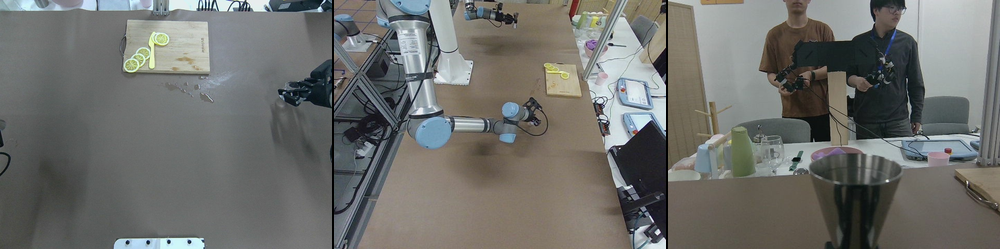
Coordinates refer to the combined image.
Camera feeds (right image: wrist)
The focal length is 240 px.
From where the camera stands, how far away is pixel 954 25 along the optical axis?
8.225ft

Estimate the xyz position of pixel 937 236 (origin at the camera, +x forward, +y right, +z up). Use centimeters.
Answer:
(42.4, 18.1, -19.5)

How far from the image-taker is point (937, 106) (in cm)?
222.4

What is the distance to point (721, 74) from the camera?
7.897 feet

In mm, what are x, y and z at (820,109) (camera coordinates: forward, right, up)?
(1628, -95, 113)

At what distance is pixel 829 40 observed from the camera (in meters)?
1.634

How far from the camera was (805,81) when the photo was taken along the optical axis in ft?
4.983

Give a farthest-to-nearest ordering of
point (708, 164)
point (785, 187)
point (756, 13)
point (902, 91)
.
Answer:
point (756, 13) > point (902, 91) > point (708, 164) > point (785, 187)

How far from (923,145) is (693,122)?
1.746 metres

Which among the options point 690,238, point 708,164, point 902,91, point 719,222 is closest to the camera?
point 690,238

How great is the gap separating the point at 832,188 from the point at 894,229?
34.9 cm

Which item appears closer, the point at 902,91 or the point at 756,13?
the point at 902,91

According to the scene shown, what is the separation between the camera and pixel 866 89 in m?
1.402

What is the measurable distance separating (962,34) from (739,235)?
2.832 metres

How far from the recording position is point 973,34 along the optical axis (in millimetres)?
2531

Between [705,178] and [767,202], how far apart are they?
1.257 ft

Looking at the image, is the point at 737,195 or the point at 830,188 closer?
the point at 830,188

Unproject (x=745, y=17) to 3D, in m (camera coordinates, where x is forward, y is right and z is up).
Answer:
(2.311, -0.856, 1.037)

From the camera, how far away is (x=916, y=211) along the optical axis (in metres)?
0.504

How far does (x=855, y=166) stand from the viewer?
0.627 ft

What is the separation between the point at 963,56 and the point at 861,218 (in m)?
2.907

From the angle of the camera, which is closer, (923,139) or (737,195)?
(737,195)

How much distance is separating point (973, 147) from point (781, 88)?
3.703 ft
